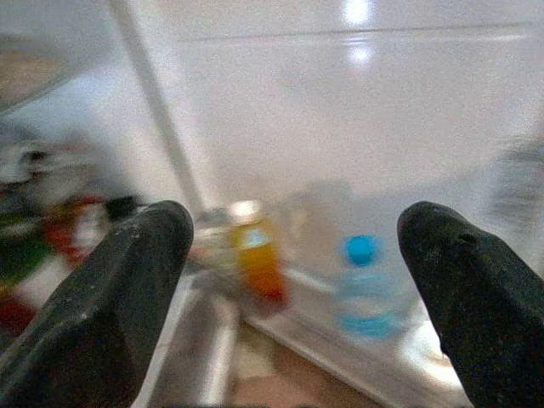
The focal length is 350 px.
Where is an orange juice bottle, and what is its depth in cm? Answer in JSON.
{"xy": [252, 229], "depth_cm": 43.3}
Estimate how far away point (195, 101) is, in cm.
52.0
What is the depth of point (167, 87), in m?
0.52
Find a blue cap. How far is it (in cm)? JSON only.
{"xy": [361, 248], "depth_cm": 31.8}
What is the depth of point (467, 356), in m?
0.07
